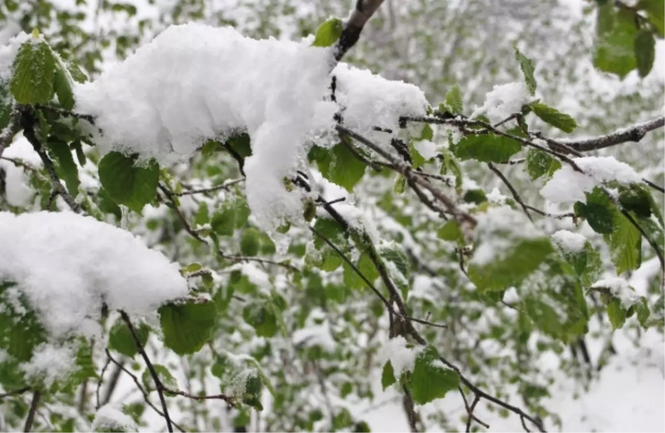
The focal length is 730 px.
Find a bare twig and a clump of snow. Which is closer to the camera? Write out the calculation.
Bare twig: at (511, 190), depth ≈ 61.9 cm
Clump of snow: at (239, 103), depth ≈ 55.9 cm
Comparison: 55.9 < 61.9
Closer: clump of snow
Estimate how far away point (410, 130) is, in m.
0.597
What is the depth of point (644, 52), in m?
0.410
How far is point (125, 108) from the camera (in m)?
0.588
